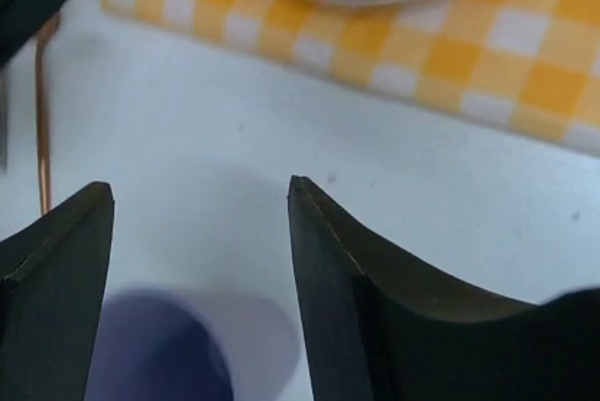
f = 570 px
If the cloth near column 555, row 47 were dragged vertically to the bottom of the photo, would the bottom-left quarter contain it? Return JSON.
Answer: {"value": "no"}
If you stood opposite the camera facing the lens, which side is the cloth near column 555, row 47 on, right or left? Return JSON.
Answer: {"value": "left"}
